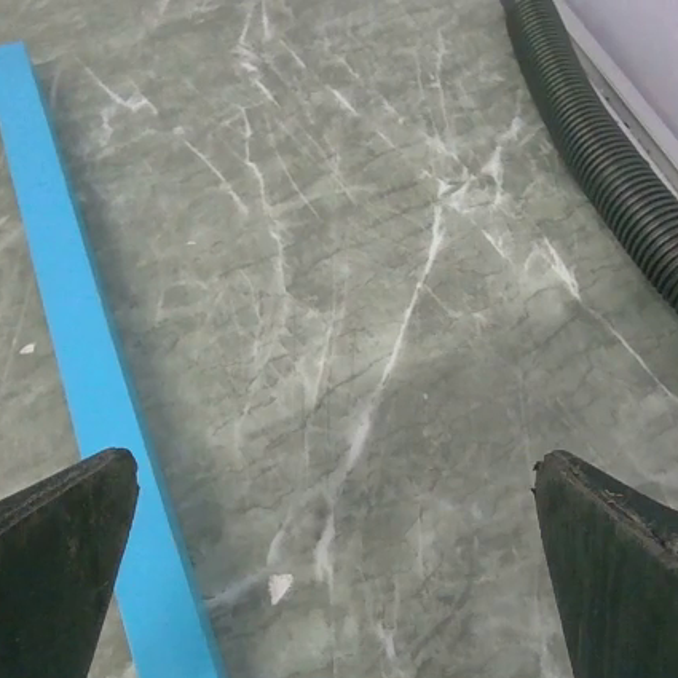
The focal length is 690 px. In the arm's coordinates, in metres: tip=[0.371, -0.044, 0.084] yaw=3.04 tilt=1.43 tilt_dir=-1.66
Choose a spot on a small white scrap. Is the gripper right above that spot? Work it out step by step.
Small white scrap: pixel (281, 581)
Spot straight below the gripper: (355, 573)
Error right in the image ~ -0.023 m
Error up in the image ~ -0.002 m
Image right, in the arm's axes = (cos(yaw), sin(yaw)) = (cos(3.04), sin(3.04)) = (-0.995, 0.101)
Image up, in the arm's axes = (-sin(yaw), cos(yaw)) = (-0.101, -0.995)
Move = error right * image right + error up * image up = -0.023 * (-0.995, 0.101) + (-0.002) * (-0.101, -0.995) = (0.023, 0.000) m
Target = tip + move = (0.371, -0.044) + (0.023, 0.000) = (0.394, -0.044) m
Length of the move = sqrt(0.023**2 + 0.000**2) = 0.023 m
Lined up (within 0.02 m)? 0.023 >= 0.02, so no
